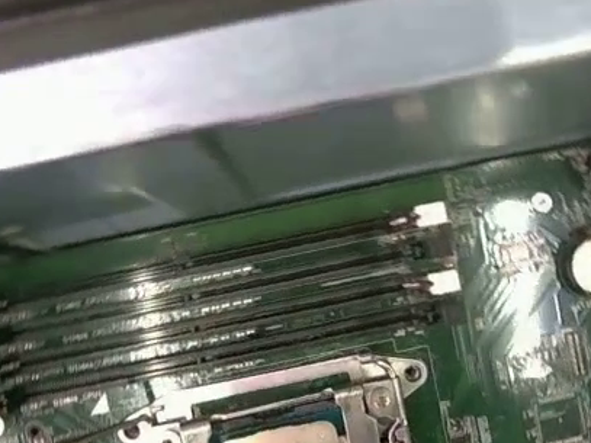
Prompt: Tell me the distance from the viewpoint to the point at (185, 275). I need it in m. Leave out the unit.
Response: 0.188

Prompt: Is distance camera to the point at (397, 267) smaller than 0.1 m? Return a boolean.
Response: false

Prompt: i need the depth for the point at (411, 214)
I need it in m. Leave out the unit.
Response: 0.188

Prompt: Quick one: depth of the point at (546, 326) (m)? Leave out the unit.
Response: 0.188

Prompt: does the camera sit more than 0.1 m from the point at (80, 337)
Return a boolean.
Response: true

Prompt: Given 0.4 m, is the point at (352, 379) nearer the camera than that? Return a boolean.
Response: true

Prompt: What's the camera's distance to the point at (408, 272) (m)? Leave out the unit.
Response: 0.184

